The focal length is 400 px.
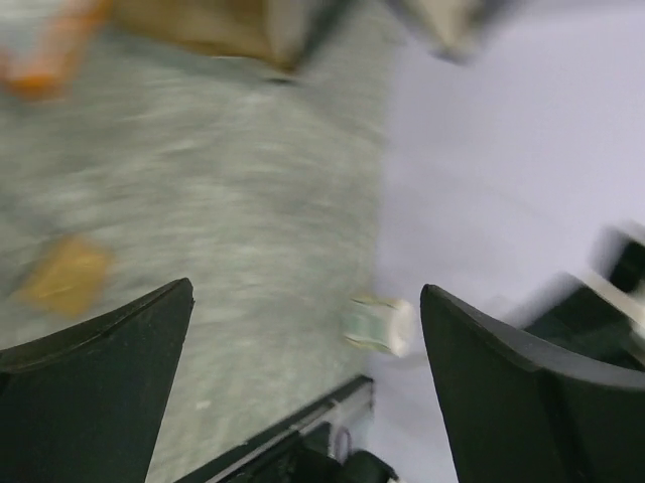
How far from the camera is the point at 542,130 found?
26.82 inches

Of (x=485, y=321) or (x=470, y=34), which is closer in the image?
(x=485, y=321)

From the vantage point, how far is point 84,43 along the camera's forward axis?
306 mm

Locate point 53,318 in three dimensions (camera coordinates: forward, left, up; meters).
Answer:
(0.301, 0.206, -0.057)

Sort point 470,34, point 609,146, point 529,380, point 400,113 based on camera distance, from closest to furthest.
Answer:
point 529,380 < point 470,34 < point 609,146 < point 400,113

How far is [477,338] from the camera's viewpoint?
95 mm

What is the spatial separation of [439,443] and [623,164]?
59.9 centimetres

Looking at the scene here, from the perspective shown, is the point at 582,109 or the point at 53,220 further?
the point at 582,109

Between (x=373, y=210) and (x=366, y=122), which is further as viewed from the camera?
(x=373, y=210)

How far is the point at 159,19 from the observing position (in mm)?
314

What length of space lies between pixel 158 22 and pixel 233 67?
13.1 cm

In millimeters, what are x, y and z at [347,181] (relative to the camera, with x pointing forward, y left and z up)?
(686, -45, 108)

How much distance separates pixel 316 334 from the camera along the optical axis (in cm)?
63.6

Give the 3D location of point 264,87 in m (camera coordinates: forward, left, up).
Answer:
(0.486, 0.070, 0.194)

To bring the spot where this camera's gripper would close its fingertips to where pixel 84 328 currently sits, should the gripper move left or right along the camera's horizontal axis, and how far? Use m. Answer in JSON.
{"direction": "left", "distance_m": 0.052}

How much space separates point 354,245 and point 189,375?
393 mm

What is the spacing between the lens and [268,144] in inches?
19.76

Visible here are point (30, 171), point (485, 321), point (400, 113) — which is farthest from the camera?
point (400, 113)

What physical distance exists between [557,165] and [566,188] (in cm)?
4.3

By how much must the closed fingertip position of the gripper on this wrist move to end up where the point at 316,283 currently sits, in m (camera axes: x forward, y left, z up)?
(0.476, 0.001, -0.044)

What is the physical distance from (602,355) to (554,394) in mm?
251

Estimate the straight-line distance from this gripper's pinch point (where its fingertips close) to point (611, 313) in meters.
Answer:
0.23

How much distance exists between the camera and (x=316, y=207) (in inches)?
23.98

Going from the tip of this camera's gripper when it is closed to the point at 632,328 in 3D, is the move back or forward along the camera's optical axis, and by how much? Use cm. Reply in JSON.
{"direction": "forward", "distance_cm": 10.6}

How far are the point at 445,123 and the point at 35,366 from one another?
797 millimetres

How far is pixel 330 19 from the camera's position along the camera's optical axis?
0.46 meters

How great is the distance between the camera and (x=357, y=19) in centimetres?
67.4
